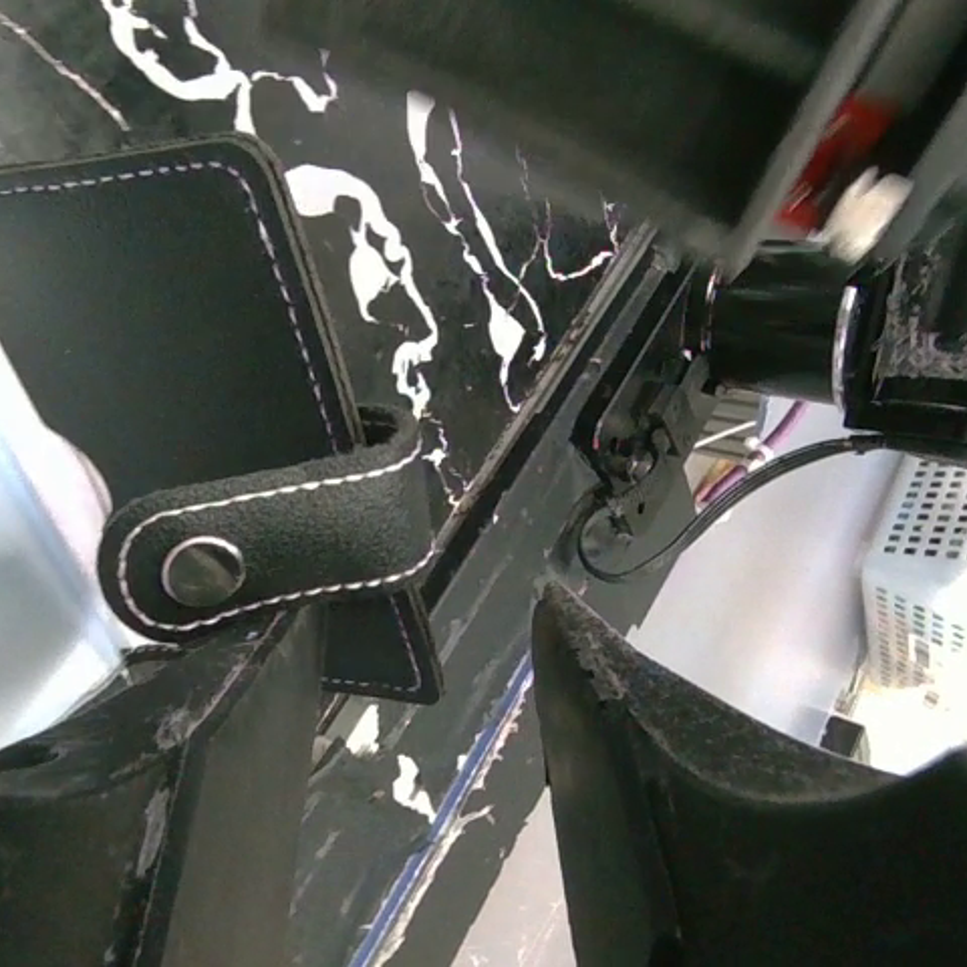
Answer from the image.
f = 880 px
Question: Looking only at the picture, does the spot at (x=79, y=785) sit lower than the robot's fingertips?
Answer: yes

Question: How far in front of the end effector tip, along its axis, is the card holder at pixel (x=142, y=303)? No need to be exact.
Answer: 3cm

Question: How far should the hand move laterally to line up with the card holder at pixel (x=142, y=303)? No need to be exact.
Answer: left 5cm

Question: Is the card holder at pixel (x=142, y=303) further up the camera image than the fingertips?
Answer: yes

